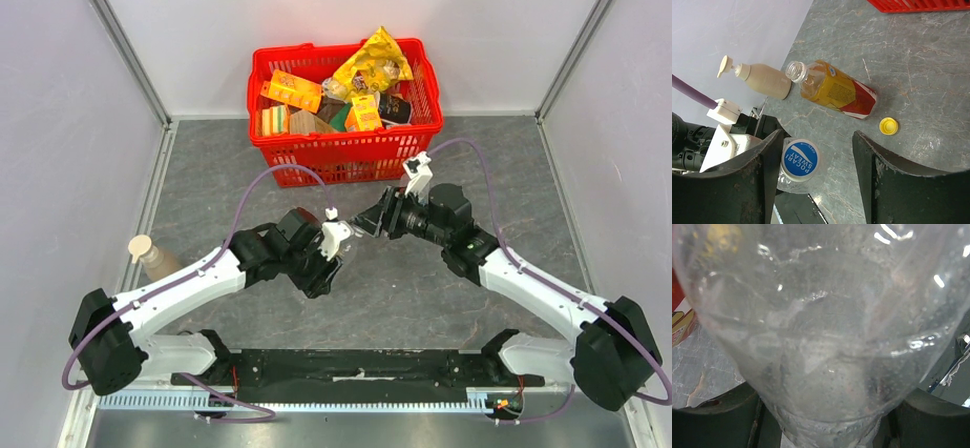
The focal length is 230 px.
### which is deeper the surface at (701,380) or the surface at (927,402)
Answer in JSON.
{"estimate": "surface at (701,380)"}

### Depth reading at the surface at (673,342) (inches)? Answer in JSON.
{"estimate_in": 7.2}

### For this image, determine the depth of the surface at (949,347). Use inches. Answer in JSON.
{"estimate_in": 10.8}

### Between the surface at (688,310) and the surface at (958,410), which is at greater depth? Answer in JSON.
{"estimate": "surface at (688,310)"}

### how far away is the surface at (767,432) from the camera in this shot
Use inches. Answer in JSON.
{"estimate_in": 4.0}

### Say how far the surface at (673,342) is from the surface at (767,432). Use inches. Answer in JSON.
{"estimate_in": 5.1}

